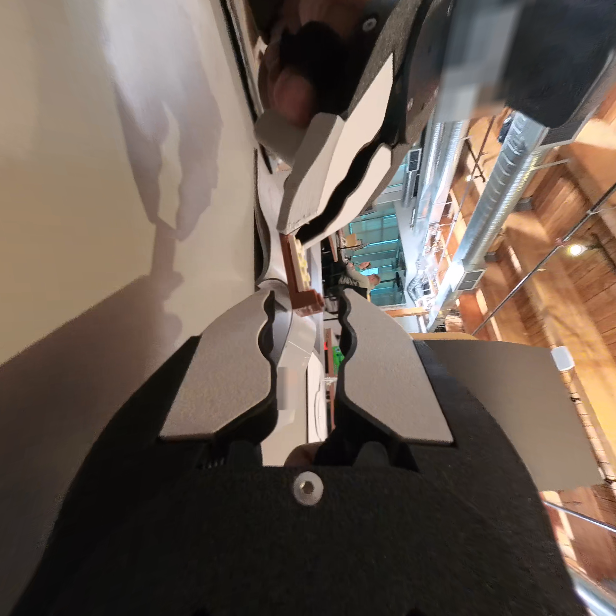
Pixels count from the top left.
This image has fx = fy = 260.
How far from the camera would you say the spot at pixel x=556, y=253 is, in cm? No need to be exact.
331cm.
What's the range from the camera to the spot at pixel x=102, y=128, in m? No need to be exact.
0.13m.
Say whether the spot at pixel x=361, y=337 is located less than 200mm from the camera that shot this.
Yes.
